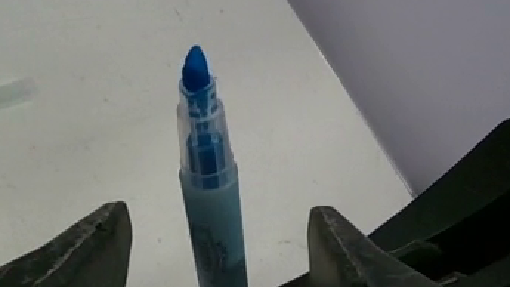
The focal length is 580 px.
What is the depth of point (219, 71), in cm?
54.4
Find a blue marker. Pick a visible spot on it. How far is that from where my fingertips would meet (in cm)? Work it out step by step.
Where the fingertips would meet: pixel (216, 217), depth ≈ 14.9 cm
Blue marker: pixel (207, 172), depth ≈ 10.5 cm
Forward = object depth - fingertip depth = 10.5 - 14.9 = -4.4 cm
Right of the fingertips ≈ 0.0 cm
Down from the fingertips ≈ -1.3 cm
Total distance = √(forward² + right² + down²) = √((-4.4)² + 0.0² + (-1.3)²) = 4.6 cm
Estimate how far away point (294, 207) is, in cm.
53.0
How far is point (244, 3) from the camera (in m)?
0.625
